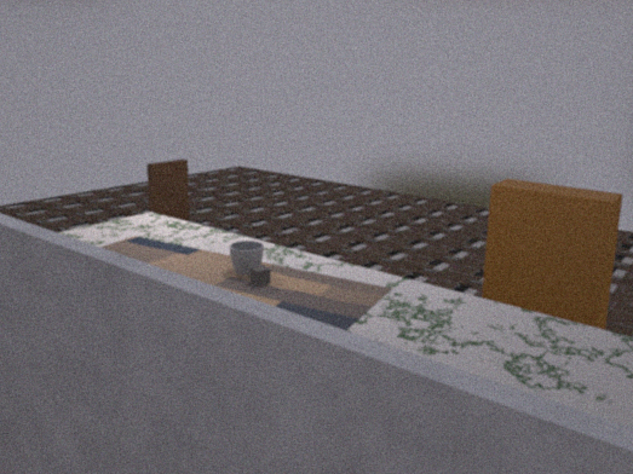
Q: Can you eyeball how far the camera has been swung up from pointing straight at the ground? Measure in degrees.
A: 73
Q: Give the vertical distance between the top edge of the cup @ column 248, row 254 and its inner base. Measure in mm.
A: 51
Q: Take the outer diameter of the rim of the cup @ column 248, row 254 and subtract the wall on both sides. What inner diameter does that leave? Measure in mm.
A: 63
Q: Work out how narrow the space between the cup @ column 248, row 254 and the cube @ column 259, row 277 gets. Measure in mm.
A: 24
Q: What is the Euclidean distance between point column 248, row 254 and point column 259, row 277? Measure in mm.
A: 61
